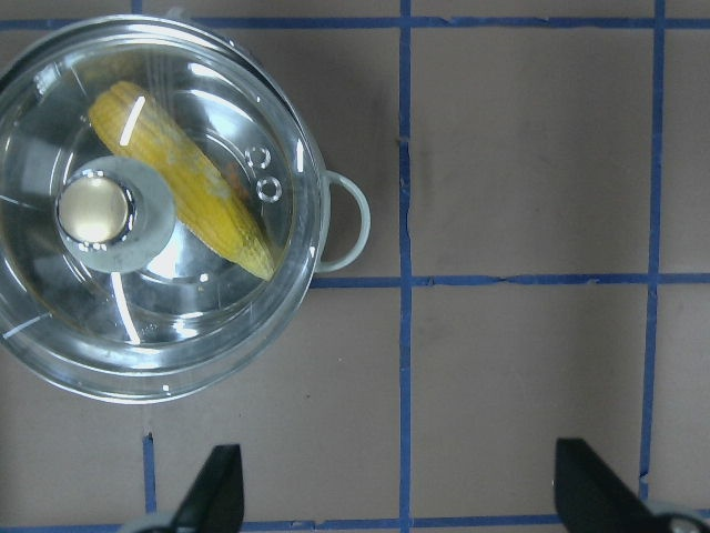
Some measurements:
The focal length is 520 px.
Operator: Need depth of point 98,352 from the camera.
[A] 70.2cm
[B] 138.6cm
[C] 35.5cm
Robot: [C] 35.5cm
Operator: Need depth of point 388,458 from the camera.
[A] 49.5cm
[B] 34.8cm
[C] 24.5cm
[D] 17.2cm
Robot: [A] 49.5cm
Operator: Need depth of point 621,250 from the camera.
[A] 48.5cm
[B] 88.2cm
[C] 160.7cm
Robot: [A] 48.5cm
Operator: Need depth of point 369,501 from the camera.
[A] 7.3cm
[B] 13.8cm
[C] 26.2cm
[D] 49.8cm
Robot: [D] 49.8cm
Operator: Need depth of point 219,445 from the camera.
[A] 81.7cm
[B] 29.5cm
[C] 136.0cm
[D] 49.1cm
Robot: [D] 49.1cm
